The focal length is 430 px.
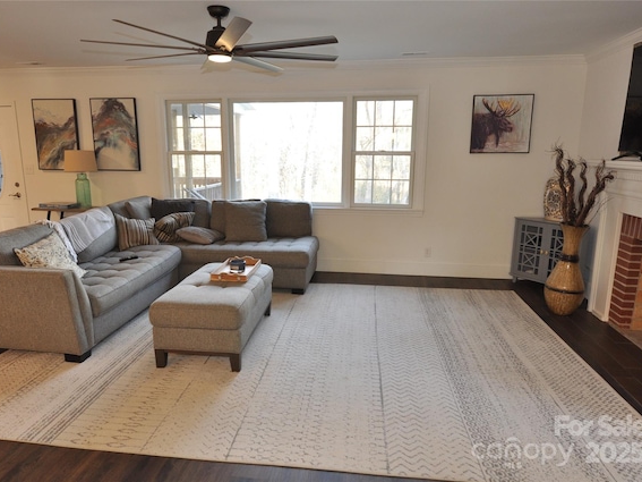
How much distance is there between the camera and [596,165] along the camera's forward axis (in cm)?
422

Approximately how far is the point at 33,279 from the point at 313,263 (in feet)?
8.92

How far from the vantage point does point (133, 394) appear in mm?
2651

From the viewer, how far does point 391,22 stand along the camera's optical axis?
3.36 m

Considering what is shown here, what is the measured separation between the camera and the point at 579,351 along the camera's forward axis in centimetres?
332

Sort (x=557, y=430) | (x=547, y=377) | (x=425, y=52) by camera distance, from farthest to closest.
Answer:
(x=425, y=52), (x=547, y=377), (x=557, y=430)

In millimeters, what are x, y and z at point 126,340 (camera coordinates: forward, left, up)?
(3385, 1561, -798)

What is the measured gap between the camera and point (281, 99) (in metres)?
5.13

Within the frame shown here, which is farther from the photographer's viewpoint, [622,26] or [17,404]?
[622,26]

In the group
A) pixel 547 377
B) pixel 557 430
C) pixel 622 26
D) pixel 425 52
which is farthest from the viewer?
pixel 425 52

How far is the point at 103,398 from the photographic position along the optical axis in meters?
2.60

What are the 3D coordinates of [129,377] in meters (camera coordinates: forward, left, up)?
(2.85, 1.29, -0.91)

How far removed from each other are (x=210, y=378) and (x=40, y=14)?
9.62ft

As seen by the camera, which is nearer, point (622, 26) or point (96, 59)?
point (622, 26)

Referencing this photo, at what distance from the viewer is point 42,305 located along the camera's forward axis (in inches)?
114

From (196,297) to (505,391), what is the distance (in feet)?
6.91

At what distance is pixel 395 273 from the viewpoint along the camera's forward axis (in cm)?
530

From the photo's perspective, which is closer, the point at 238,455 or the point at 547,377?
the point at 238,455

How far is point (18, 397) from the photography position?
2.60m

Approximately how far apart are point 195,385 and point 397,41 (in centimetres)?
339

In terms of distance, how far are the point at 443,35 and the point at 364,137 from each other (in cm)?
157

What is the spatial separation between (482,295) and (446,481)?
2813 mm

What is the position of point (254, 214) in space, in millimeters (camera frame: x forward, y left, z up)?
(4875, 767, 298)
